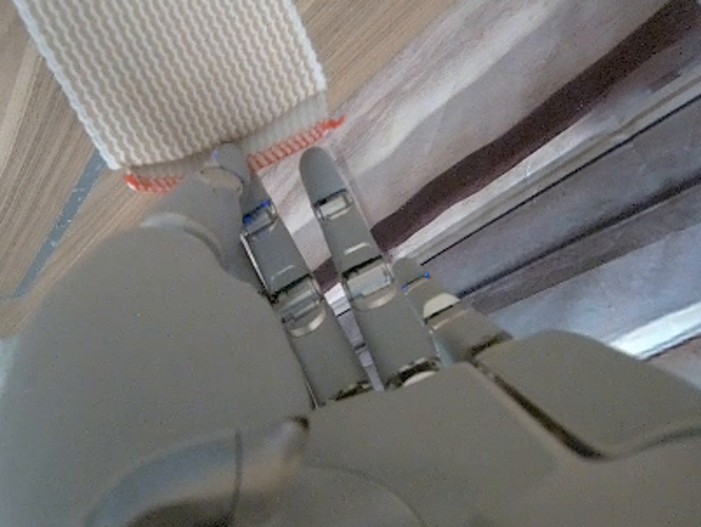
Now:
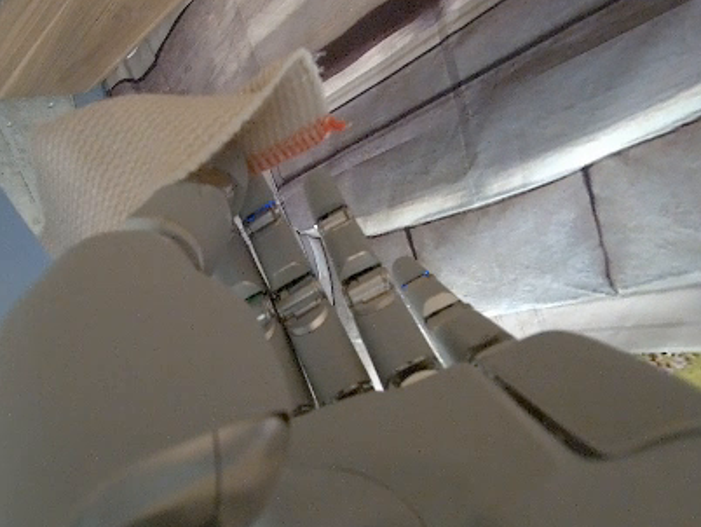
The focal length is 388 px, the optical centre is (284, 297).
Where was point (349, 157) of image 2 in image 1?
hidden
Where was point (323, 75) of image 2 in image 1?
hidden
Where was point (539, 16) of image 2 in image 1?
[474, 266]
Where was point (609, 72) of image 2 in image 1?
[548, 316]
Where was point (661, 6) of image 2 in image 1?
[577, 265]
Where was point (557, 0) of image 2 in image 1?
[486, 254]
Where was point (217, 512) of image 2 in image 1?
on the gripper
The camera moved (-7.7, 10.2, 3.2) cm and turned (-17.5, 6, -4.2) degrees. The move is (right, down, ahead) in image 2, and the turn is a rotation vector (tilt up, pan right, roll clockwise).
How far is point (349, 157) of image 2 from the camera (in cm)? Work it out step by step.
Match in image 1: hidden, so can't triangulate
Estimated depth ≈ 53.9 cm
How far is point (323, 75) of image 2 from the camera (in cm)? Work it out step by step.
Match in image 1: hidden, so can't triangulate
Estimated depth ≈ 51.6 cm
